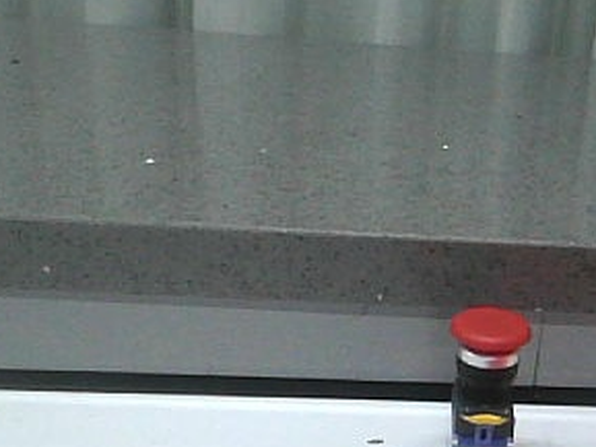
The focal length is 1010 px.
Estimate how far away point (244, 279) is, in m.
0.521
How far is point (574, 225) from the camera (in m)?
0.554
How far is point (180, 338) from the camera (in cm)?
54.1
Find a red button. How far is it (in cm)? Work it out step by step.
Position in the image: (487, 330)
Edges: (450, 330), (531, 330)
Span in pixels = 531 - 450 = 81 px
True span ≈ 3.7 cm
Depth = focal length × true span / span in pixels = 1010 × 3.7 / 81 = 46.1 cm
